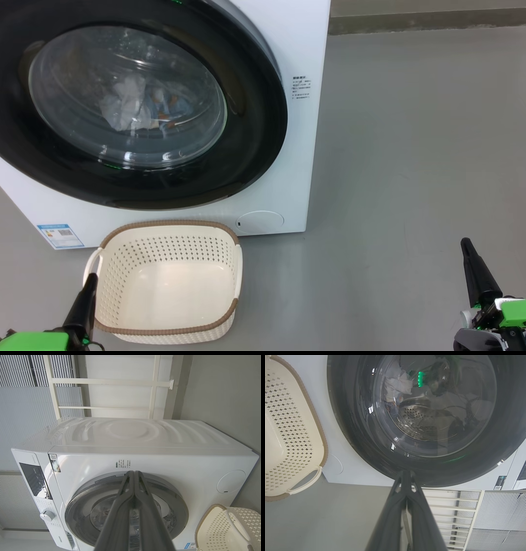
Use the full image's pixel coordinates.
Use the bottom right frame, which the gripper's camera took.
> What's the distance from my viewpoint to the door @ (515, 409)? I need it in centimetres. Digits only.
24.4
> Is it point (329, 477) or point (434, 470) that's closer to the camera?
point (434, 470)
> Report the point-to-point distance between the door @ (515, 409) and point (490, 467). I need it in centimetres. Digits only.
15.1
> Work out how far point (350, 452) is from the camera's viewpoint. I need it in centimetres. Digits only.
45.8
> Point (266, 538) or point (513, 379): which one is nearer the camera?
point (513, 379)
> Let me know the depth of point (266, 436). I need it in centimetres. Digits only.
39.8
> For this image, determine the depth of point (490, 467). I need it in centimetres. Digits only.
32.2
